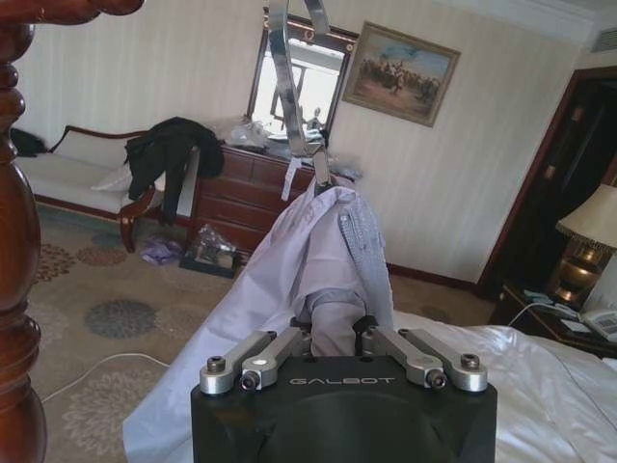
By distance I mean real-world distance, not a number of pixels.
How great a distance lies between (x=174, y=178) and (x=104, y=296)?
2.804 feet

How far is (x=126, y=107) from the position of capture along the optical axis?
314.7cm

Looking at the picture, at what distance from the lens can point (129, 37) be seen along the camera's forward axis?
2.972 metres

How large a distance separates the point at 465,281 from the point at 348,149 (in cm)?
175.7

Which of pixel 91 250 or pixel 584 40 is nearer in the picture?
pixel 91 250

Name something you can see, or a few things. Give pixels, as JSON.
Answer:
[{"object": "hook", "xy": [294, 96]}, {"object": "clothes", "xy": [333, 251]}]

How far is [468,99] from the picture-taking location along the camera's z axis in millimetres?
3195

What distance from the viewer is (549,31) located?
119.21 inches

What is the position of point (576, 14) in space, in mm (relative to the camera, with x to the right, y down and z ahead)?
(2107, -1759, 2993)

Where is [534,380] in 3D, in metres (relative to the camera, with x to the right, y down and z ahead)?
(0.828, 0.533, 1.392)

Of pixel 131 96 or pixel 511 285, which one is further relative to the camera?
pixel 131 96

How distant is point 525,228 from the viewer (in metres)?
3.408

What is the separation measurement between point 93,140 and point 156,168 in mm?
1067

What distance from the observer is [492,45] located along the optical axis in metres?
3.057

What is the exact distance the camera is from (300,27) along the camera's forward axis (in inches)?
115.11

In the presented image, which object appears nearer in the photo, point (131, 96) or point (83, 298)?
point (83, 298)

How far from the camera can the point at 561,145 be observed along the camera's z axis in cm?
317.7

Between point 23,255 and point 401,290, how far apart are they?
3302 mm
